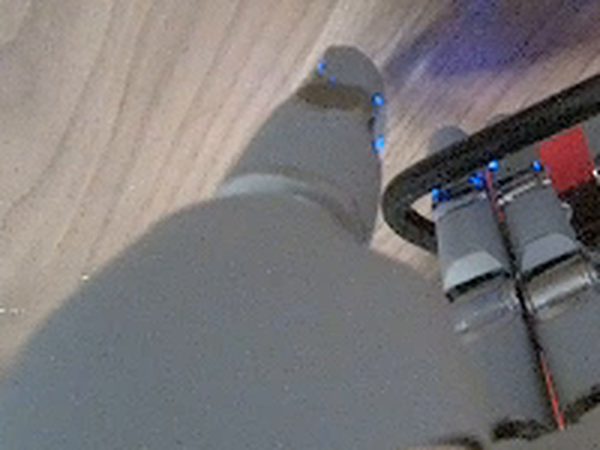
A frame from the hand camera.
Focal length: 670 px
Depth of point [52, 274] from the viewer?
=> Approx. 32.7 centimetres
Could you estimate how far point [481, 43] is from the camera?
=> Approx. 18.9 centimetres
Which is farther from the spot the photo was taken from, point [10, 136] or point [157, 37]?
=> Point [10, 136]
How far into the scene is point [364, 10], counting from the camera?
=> Approx. 18.1 centimetres
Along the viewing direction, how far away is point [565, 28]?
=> Approx. 18.1 centimetres
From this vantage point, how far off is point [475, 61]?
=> Approx. 19.6 centimetres
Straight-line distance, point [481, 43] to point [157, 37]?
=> Approx. 8.6 centimetres
